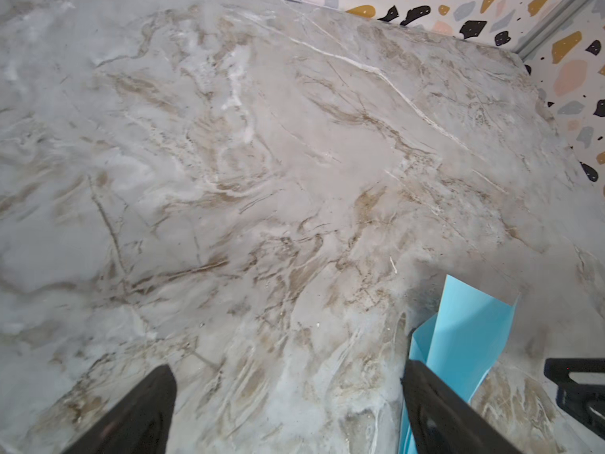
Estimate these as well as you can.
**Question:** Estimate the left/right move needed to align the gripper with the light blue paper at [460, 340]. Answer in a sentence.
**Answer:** Seen from the wrist camera, the light blue paper is offset from the fingertips by 164 mm right.

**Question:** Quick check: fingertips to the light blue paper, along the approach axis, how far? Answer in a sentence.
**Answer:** For the fingertips to be even with the light blue paper, the arm must advance 118 mm.

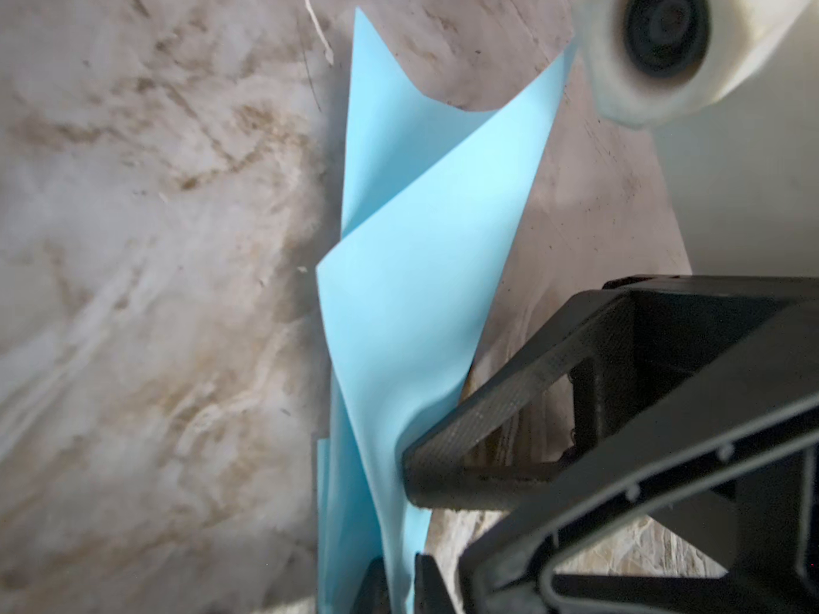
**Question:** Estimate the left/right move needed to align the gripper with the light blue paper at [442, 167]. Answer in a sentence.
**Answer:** Seen from the wrist camera, the light blue paper at [442, 167] is offset from the fingertips by 13 mm right.

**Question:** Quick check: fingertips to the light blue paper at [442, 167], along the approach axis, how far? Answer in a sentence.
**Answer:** For the fingertips to be even with the light blue paper at [442, 167], the arm must advance 54 mm.

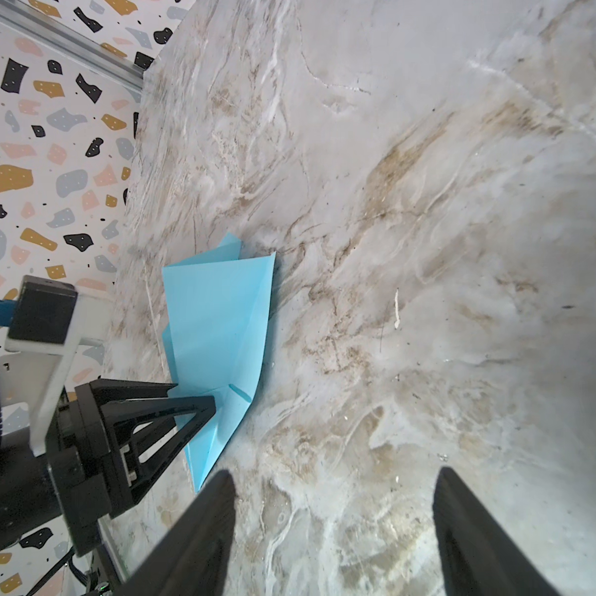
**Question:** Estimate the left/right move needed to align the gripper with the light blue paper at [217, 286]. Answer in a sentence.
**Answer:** Seen from the wrist camera, the light blue paper at [217, 286] is offset from the fingertips by 87 mm left.

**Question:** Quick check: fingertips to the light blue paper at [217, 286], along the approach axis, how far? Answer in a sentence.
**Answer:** For the fingertips to be even with the light blue paper at [217, 286], the arm must advance 170 mm.

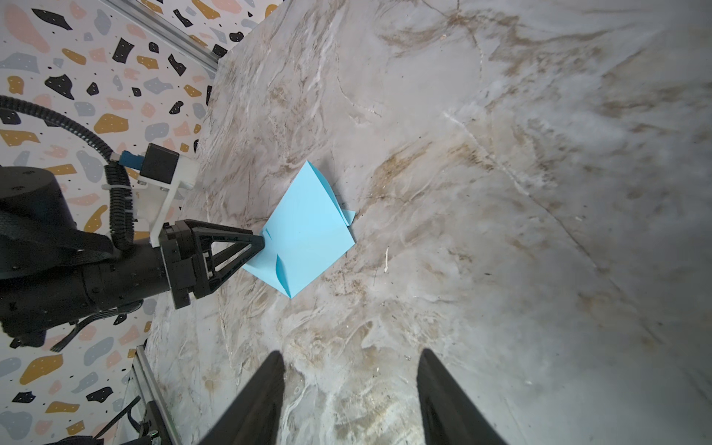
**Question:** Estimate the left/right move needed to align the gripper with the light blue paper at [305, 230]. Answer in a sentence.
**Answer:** Seen from the wrist camera, the light blue paper is offset from the fingertips by 47 mm left.

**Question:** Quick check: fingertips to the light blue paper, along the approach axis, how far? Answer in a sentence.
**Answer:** For the fingertips to be even with the light blue paper, the arm must advance 174 mm.

